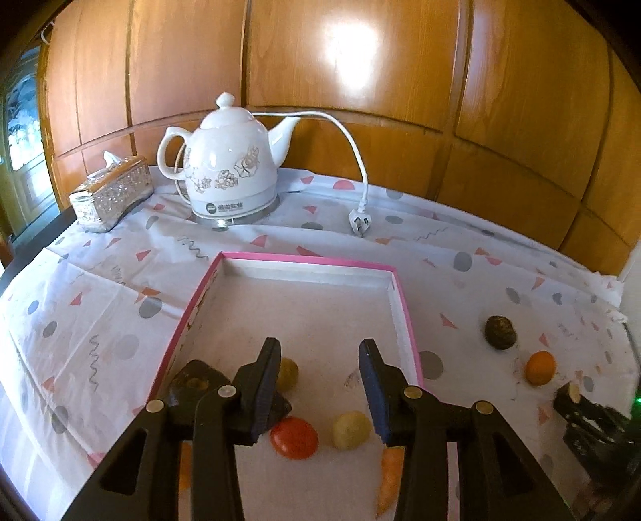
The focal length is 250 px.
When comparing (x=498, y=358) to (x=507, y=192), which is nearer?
(x=498, y=358)

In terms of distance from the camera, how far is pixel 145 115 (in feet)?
1.330

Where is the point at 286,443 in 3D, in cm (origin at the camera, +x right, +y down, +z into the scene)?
(-1.9, 10.0, 12.5)

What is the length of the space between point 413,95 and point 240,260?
1.256ft

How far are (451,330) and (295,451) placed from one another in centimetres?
19.4

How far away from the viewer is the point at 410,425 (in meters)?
0.064

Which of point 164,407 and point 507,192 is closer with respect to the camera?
point 164,407

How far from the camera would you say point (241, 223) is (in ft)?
1.163

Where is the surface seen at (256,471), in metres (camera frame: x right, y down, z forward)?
(-0.041, 0.129, 0.123)

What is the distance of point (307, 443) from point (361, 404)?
5.7 cm

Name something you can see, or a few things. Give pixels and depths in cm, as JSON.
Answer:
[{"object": "yellow-green fruit", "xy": [289, 372], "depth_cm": 16.6}, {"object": "pink tray", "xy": [401, 306], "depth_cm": 21.3}]

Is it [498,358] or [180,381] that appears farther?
[498,358]

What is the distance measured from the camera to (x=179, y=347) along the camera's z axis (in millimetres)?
171

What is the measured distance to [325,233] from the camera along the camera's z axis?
1.009ft

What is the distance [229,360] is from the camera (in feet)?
0.614

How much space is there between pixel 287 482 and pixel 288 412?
0.053 meters

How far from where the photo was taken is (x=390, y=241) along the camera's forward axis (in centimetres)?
31.9

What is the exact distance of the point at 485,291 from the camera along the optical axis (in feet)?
0.927
